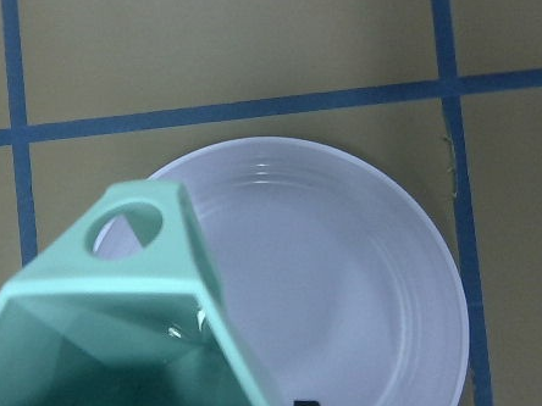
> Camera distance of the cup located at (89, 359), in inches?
7.2
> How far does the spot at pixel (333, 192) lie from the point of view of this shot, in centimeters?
30.0
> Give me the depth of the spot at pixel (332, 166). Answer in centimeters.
29.3
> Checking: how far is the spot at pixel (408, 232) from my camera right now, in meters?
0.293
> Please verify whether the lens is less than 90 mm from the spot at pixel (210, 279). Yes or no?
No.
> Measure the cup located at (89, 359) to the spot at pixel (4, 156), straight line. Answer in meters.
0.180
